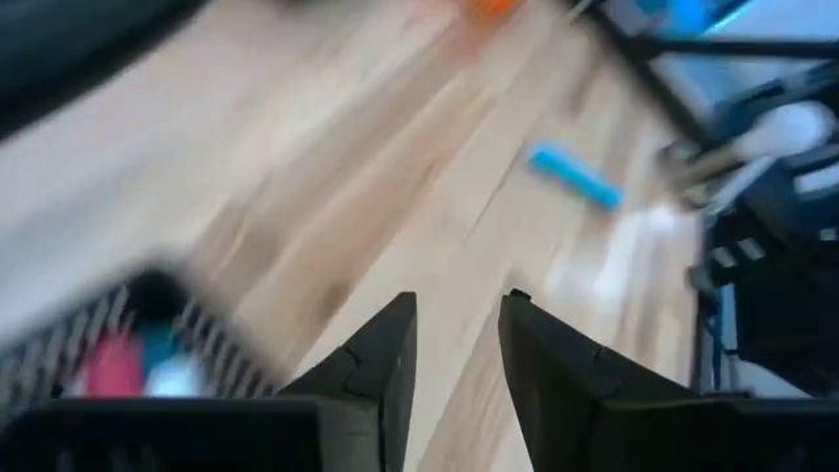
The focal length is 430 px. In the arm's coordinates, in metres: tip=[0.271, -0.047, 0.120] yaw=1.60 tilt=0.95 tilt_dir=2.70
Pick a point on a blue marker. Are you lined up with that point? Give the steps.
Blue marker: pixel (552, 161)
Spot straight below the gripper: (299, 380)
Offset right in the image ≈ 0.217 m
Offset up in the image ≈ 0.218 m
Image right, in the arm's axes = (cos(yaw), sin(yaw)) = (cos(1.60), sin(1.60)) = (-0.029, 1.000)
Image up, in the arm's axes = (-sin(yaw), cos(yaw)) = (-1.000, -0.029)
Move = offset right × image right + offset up × image up = 0.217 × (-0.029, 1.000) + 0.218 × (-1.000, -0.029) = (-0.224, 0.211) m
New position = tip + move = (0.271, -0.047) + (-0.224, 0.211) = (0.047, 0.164) m
Distance to move = √((-0.224)² + 0.211²) = 0.308 m
Lined up (within 0.02 m)? 0.308 ≥ 0.02, so no
